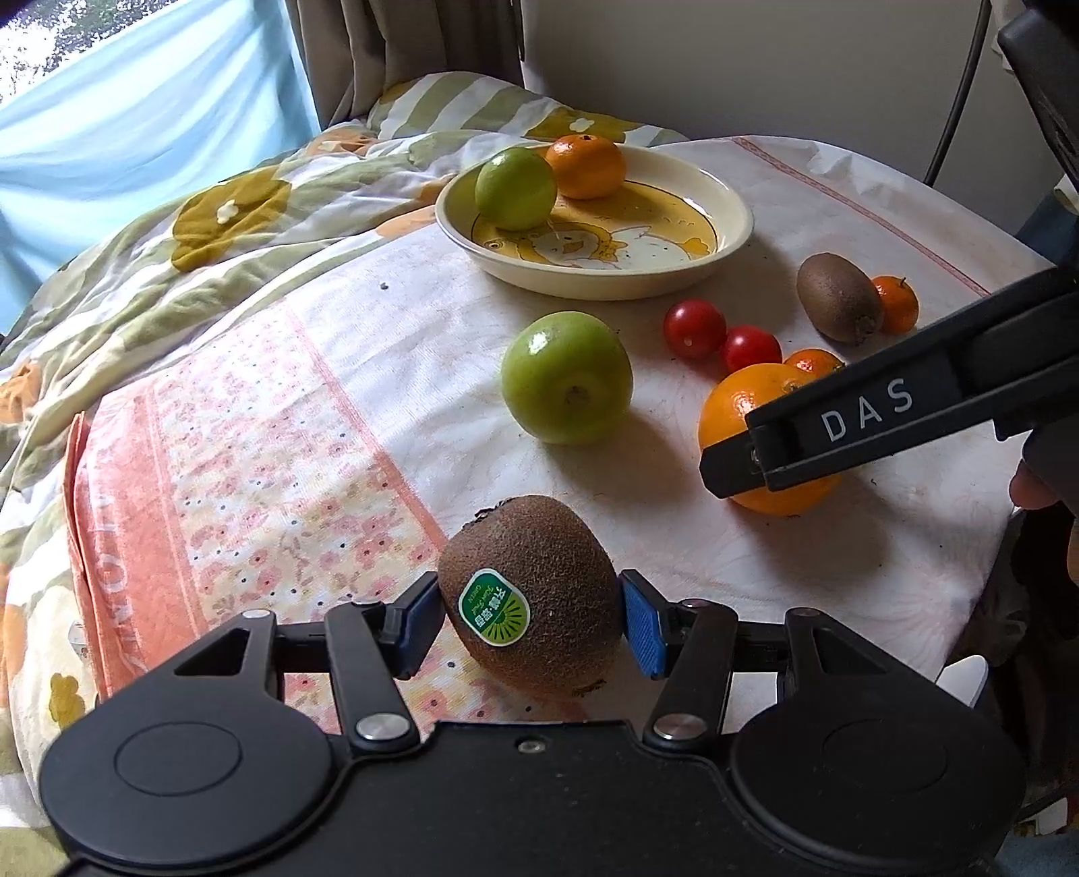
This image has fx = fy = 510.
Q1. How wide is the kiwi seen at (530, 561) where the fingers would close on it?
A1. Approximately 0.046m.

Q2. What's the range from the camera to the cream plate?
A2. Approximately 0.297m.

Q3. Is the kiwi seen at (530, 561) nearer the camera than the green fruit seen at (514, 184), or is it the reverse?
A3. The kiwi.

